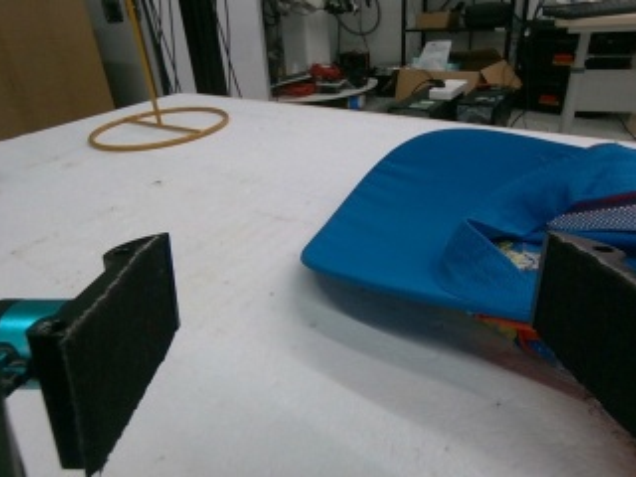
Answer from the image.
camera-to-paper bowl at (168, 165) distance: not in this picture
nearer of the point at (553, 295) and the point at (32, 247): the point at (553, 295)
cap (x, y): (483, 217)
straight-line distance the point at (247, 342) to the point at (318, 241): 0.073 m
